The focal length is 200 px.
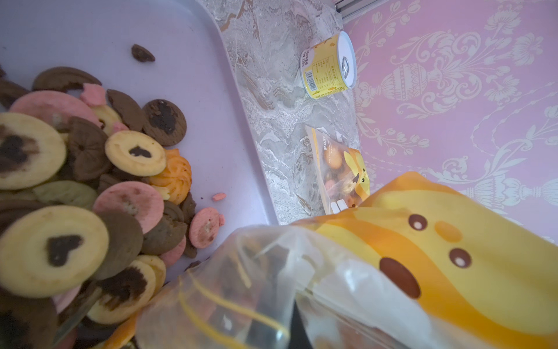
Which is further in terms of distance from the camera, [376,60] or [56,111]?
[376,60]

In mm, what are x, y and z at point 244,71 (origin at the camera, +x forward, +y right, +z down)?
(213, -35, -101)

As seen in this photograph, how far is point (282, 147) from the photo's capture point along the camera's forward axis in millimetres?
261

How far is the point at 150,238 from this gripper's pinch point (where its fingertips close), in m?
0.079

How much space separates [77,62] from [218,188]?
4.49 inches

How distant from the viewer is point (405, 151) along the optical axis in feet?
1.772

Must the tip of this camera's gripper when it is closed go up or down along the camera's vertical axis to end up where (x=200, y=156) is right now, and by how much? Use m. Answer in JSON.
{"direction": "up", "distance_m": 0.062}

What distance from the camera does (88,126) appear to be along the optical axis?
0.330ft

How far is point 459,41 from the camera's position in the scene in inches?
16.46

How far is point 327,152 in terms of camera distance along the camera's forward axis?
0.335 metres

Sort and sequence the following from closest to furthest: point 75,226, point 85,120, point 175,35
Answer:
point 75,226 → point 85,120 → point 175,35

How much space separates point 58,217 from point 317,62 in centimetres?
30.3

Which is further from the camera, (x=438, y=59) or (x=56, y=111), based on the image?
(x=438, y=59)

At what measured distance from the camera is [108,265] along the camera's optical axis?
9.6 centimetres

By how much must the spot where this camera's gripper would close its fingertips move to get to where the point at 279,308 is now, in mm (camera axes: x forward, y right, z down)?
(-24, 1, -4)

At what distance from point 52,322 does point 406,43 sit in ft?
2.142

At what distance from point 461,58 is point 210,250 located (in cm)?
60.2

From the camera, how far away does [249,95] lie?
217mm

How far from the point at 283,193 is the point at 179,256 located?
0.477 feet

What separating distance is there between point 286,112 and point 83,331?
257mm

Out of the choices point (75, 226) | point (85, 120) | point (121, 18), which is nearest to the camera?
point (75, 226)

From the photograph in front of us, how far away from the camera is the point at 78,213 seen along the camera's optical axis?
0.080 meters

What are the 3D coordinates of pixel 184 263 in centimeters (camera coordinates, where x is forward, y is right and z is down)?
(14.9, -7.0, 6.6)

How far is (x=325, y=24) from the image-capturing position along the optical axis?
0.386m

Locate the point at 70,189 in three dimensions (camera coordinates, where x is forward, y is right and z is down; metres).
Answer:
(0.091, -0.096, 0.008)

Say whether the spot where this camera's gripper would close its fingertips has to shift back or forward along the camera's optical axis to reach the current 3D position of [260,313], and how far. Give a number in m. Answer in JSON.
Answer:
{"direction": "back", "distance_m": 0.026}
